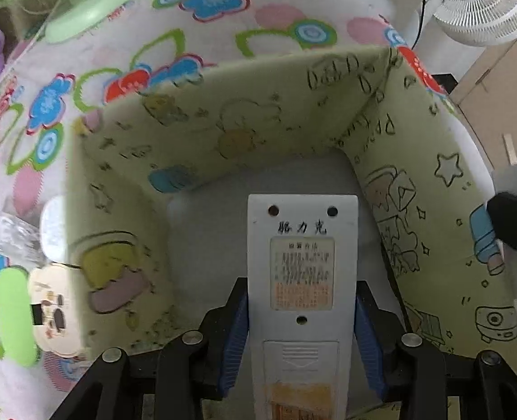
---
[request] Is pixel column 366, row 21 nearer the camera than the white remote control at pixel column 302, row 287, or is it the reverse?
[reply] The white remote control at pixel column 302, row 287.
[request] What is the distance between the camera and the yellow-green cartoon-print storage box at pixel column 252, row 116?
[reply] Approximately 12.2cm.
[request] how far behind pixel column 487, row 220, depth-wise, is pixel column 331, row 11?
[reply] Approximately 16.1cm.
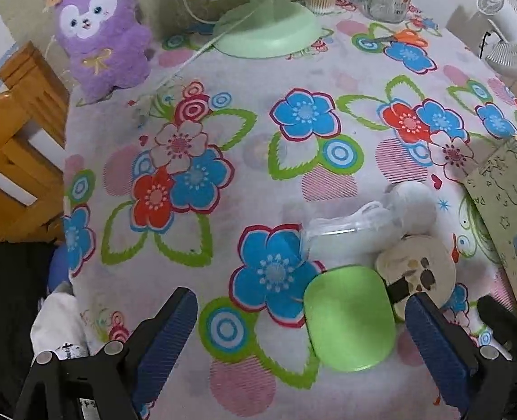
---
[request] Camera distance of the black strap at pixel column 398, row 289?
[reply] Approximately 21.0cm.
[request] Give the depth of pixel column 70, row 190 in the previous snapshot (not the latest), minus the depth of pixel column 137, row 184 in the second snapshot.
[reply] -20.2cm.
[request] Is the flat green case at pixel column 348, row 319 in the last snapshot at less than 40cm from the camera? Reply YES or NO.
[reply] YES.
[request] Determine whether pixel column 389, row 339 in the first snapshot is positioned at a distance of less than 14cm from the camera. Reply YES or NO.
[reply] YES.
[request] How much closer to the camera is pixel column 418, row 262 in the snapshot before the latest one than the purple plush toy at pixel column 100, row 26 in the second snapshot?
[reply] 14.6cm.
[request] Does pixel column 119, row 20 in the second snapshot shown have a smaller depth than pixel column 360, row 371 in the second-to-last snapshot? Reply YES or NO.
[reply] NO.
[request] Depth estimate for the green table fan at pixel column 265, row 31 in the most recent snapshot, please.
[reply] Approximately 34.5cm.
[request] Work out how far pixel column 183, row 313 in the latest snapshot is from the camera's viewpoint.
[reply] Approximately 10.2cm.
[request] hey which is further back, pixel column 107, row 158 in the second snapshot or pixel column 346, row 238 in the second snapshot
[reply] Pixel column 107, row 158 in the second snapshot.
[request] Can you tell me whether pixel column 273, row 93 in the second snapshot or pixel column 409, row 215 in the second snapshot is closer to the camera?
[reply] Pixel column 409, row 215 in the second snapshot.
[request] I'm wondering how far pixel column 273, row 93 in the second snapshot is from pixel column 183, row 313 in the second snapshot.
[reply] Approximately 28.8cm.
